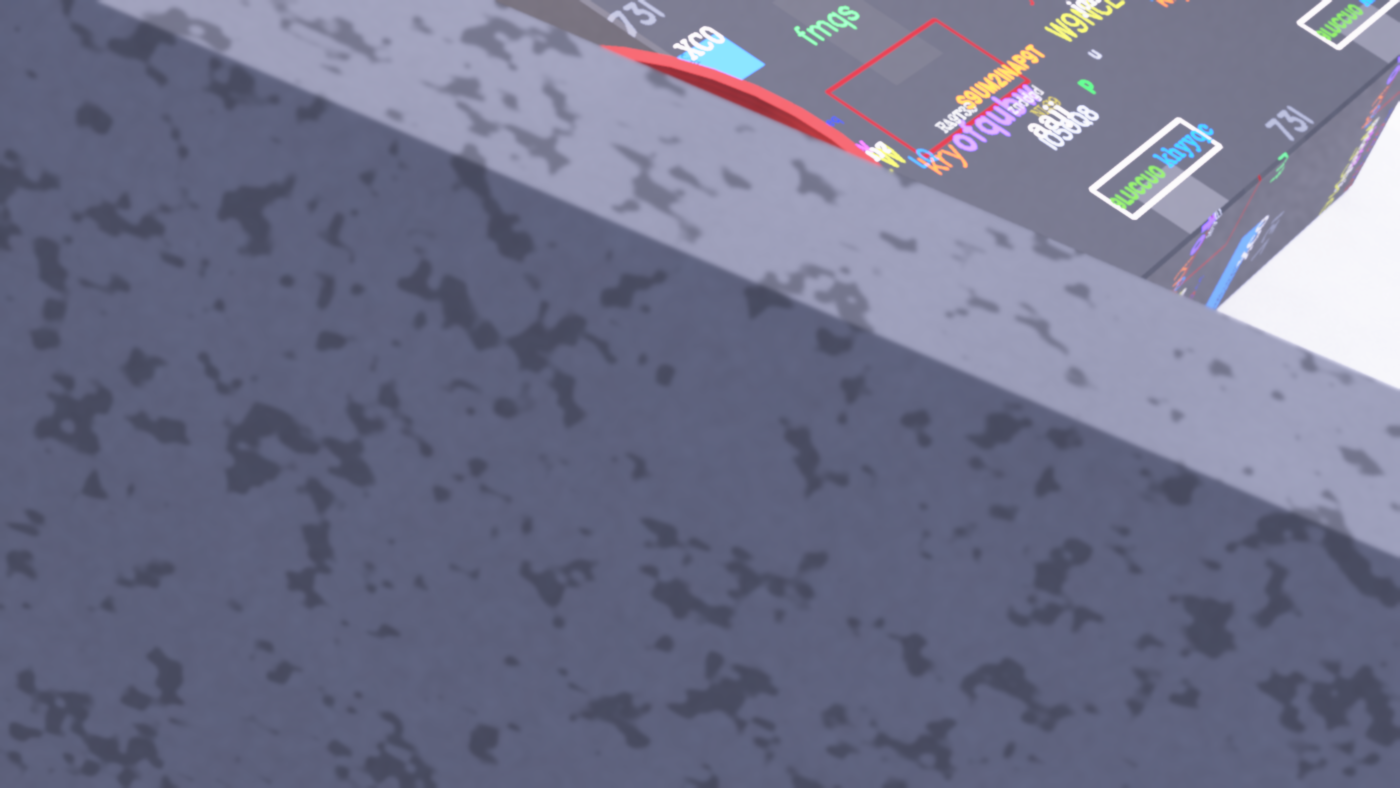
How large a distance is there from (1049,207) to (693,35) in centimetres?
7.4

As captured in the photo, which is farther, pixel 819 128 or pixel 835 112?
pixel 835 112

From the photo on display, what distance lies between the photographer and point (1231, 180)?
75.0cm

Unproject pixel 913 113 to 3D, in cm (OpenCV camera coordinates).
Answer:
(4.0, -5.3, 72.9)

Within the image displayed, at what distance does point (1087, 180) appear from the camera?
732mm

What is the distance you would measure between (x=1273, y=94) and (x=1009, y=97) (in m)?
0.066

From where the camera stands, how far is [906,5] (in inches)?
29.85

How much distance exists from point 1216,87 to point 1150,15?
2.4 cm

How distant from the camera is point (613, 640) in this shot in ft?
0.935

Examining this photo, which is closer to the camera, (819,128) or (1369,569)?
(1369,569)

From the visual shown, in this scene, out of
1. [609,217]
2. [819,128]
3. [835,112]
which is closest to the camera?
[609,217]

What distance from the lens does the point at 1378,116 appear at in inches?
32.70

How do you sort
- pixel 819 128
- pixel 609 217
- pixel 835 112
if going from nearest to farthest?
1. pixel 609 217
2. pixel 819 128
3. pixel 835 112

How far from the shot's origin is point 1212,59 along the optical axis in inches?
30.82

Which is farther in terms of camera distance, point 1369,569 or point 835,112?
point 835,112

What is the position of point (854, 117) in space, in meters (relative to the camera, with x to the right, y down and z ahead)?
(0.029, -0.052, 0.721)

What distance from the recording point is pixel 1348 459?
10.73 inches

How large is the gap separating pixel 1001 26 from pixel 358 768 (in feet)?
1.592

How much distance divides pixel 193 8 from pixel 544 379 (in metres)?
0.036

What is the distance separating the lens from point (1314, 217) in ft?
2.751

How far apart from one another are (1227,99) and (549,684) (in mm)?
504

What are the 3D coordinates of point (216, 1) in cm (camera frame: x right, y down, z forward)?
(-3.4, -2.7, 26.8)

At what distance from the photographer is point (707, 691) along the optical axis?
0.938 feet
